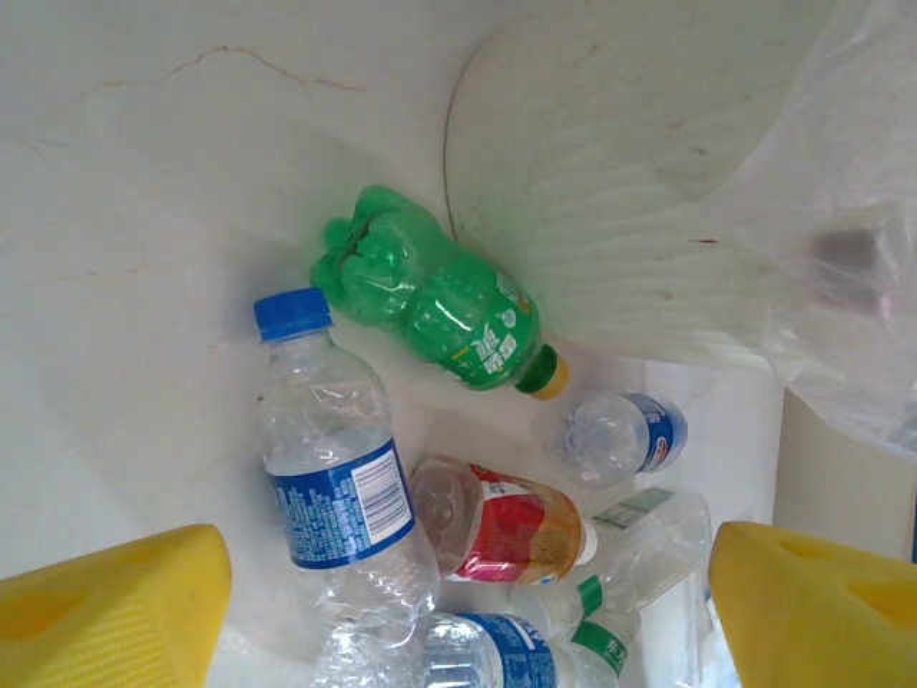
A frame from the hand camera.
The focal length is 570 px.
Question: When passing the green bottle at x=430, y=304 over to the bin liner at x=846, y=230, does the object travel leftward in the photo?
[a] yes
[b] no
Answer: [b] no

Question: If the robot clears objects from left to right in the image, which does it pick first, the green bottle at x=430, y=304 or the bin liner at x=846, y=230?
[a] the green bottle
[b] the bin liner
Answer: [a] the green bottle

